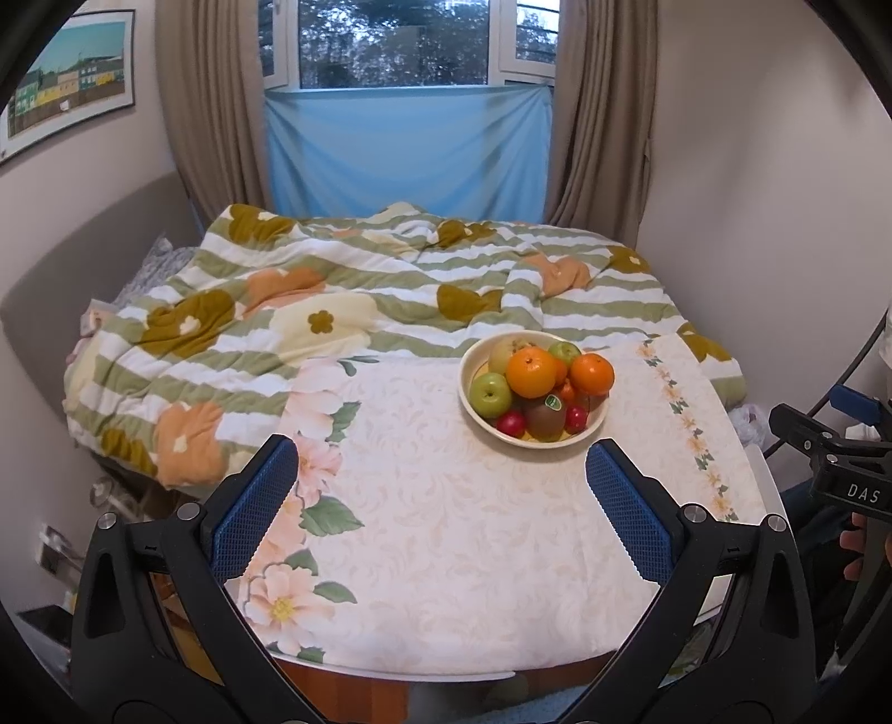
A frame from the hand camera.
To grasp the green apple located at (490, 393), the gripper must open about 1.9 in.
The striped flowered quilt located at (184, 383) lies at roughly 26.5 in from the camera.
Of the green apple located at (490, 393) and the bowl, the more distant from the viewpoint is the bowl.
